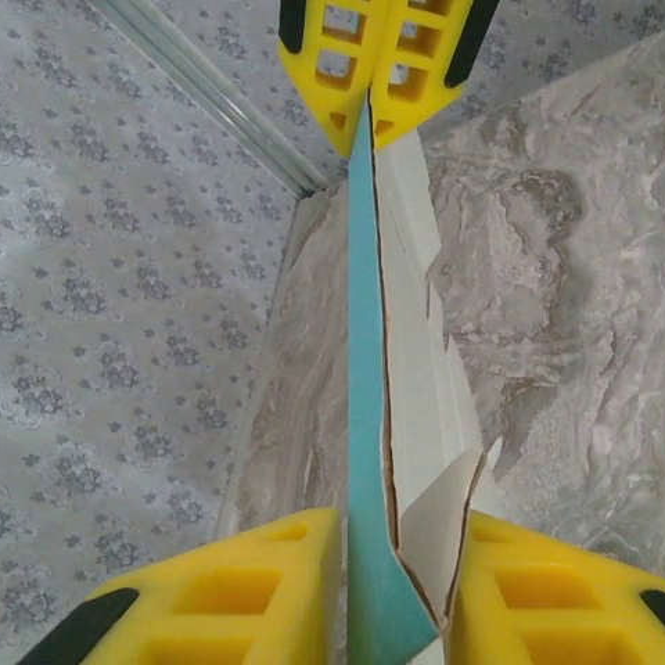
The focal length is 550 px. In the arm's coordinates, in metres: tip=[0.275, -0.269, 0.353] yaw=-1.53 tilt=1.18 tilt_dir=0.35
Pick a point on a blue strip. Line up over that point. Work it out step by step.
Blue strip: pixel (389, 622)
Spot straight below the gripper: right of the picture
Offset right in the picture ~ 0.012 m (measured in the arm's xy plane; from this camera angle, the point appears left of the landing spot)
Offset up in the picture ~ -0.016 m
Picture right, in the arm's axes = (cos(yaw), sin(yaw)) = (cos(-1.53), sin(-1.53)) = (0.041, -0.999)
Picture up, in the arm's axes = (-sin(yaw), cos(yaw)) = (0.999, 0.041)
Move = offset right * picture right + offset up * picture up = 0.012 * (0.041, -0.999) + (-0.016) * (0.999, 0.041) = (-0.015, -0.013) m
Target = tip + move = (0.275, -0.269) + (-0.015, -0.013) = (0.260, -0.282) m
Length of the move = sqrt((-0.015)**2 + (-0.013)**2) = 0.01985 m
Lined up before the move (within 0.02 m)? 0.01985 < 0.02, so yes
